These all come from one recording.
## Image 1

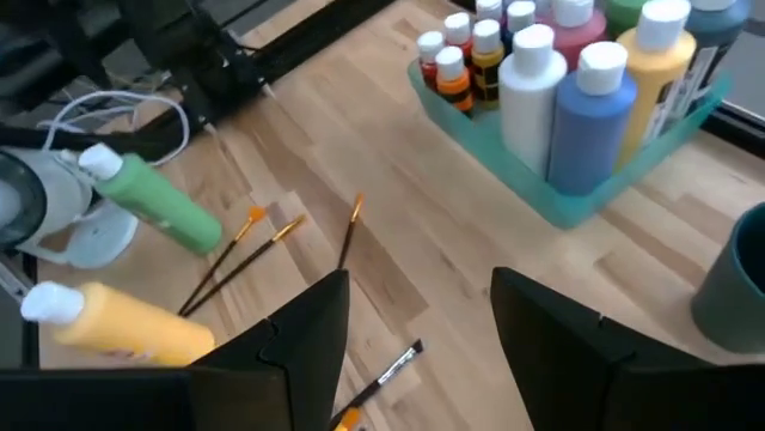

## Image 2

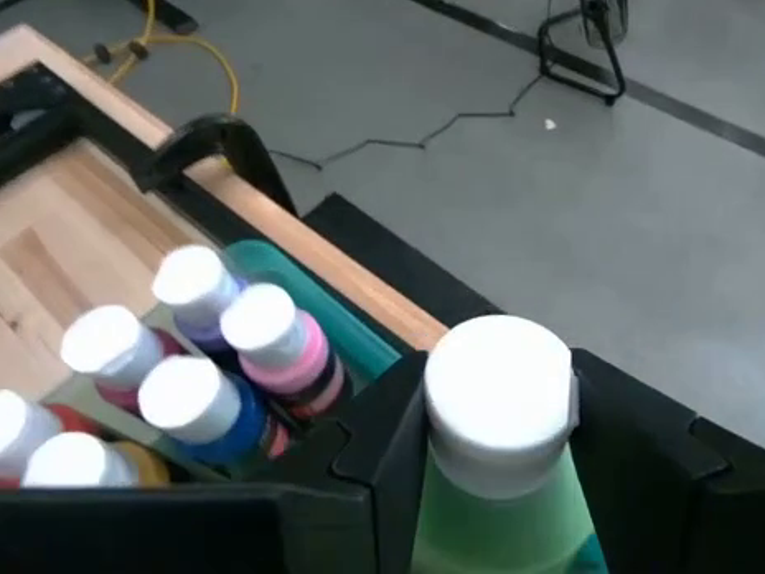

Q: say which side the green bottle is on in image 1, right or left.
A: left
